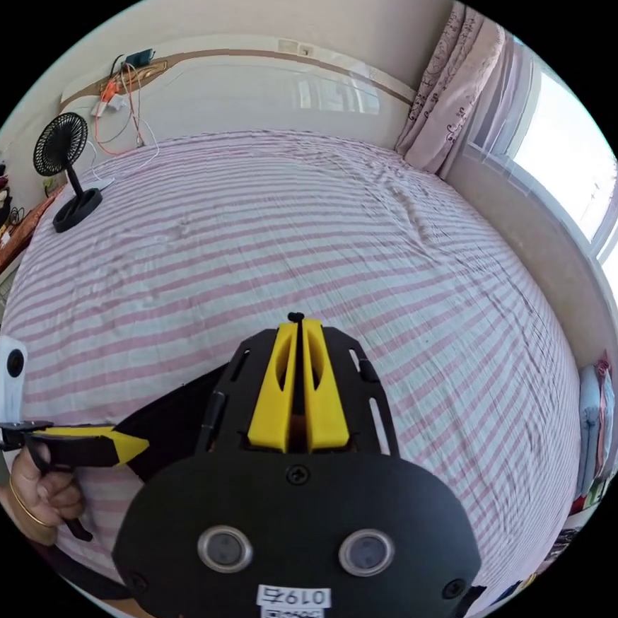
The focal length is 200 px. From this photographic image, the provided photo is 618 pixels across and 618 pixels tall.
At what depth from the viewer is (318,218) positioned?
34.5cm

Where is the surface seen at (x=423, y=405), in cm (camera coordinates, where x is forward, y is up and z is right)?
(19.4, -11.1, 13.7)

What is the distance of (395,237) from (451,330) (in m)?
0.215

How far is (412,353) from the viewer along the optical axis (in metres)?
0.228

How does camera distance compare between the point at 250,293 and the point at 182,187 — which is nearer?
the point at 250,293

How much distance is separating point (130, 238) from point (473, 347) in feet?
1.953

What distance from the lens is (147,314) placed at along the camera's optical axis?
0.182 m

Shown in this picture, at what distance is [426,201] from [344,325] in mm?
654

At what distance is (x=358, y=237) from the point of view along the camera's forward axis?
0.338 m

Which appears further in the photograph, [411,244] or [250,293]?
[411,244]

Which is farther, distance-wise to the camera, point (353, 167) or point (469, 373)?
point (353, 167)

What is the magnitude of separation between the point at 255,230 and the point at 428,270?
315 millimetres

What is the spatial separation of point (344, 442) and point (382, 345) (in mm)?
187

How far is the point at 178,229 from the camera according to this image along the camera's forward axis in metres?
0.265

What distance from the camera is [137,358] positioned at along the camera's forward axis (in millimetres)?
155

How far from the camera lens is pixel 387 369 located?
210mm

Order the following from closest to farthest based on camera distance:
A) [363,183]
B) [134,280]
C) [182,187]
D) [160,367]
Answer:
1. [160,367]
2. [134,280]
3. [182,187]
4. [363,183]

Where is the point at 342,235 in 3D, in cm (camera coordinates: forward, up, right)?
(33.0, 12.7, 5.9)

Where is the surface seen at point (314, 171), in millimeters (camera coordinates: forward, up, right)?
(500, 398, 19)

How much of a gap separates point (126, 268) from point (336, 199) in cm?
42.5

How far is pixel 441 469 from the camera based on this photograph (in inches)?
6.03

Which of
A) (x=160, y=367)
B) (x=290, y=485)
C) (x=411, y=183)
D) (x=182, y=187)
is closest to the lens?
(x=290, y=485)

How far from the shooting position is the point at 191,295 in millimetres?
209
